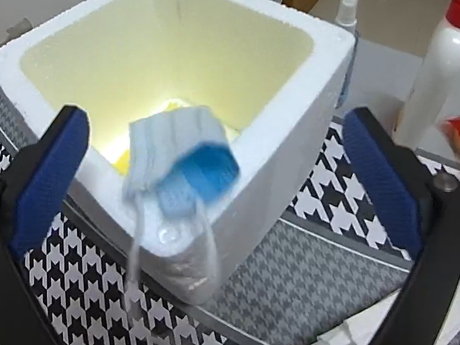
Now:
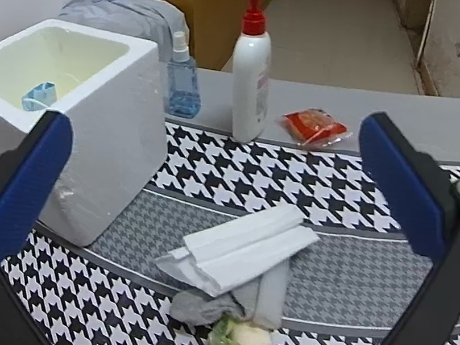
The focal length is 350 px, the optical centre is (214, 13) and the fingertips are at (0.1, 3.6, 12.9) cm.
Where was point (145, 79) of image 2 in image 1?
[332, 93]
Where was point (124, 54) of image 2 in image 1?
[309, 55]
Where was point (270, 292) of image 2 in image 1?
out of view
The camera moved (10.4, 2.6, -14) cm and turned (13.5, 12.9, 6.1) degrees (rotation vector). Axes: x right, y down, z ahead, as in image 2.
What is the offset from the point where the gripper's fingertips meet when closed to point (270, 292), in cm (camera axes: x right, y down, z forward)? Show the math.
In image 1: out of view, so can't triangulate
Estimated depth ≈ 20.2 cm
Right of the camera ≈ 4.3 cm
Down from the camera ≈ 21.4 cm
From the fingertips = (right, down, depth) - fingertips = (4.3, 21.4, 20.2) - (0.1, 3.6, 12.9) = (4.2, 17.8, 7.3) cm
Would the fingertips close on that exact spot? no
